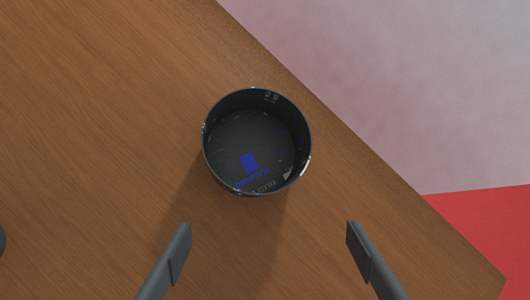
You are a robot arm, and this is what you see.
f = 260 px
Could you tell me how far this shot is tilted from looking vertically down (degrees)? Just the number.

17

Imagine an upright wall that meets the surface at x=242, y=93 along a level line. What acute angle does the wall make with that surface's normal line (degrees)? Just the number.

89

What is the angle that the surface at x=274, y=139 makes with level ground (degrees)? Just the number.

0

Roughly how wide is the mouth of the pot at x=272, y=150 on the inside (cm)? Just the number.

18.4

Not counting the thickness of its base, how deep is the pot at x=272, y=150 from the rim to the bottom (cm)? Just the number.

9.0

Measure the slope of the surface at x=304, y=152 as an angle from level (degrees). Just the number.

89

